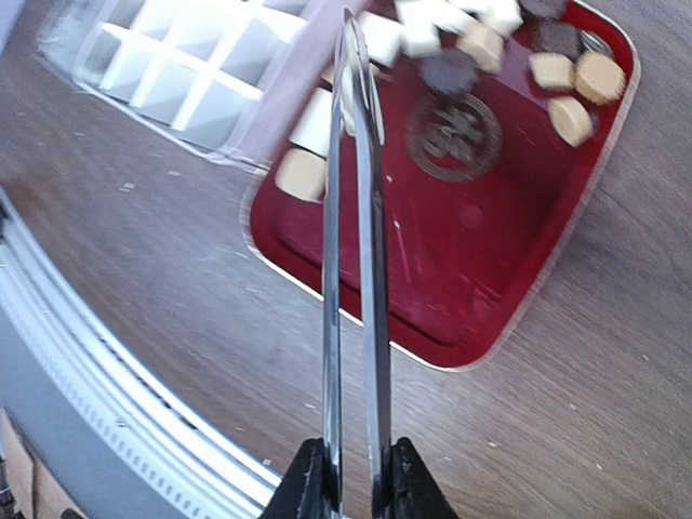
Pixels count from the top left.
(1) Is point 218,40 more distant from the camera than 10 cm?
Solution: yes
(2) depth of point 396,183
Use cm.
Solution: 20.8 cm or so.
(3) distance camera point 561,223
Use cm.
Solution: 17.7 cm.
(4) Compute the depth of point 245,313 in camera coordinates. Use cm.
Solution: I'd say 24.0 cm.
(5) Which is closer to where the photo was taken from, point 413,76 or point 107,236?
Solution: Looks like point 413,76.
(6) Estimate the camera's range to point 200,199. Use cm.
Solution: Estimated at 24.2 cm.
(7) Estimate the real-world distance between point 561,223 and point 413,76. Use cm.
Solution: They're about 12.1 cm apart.
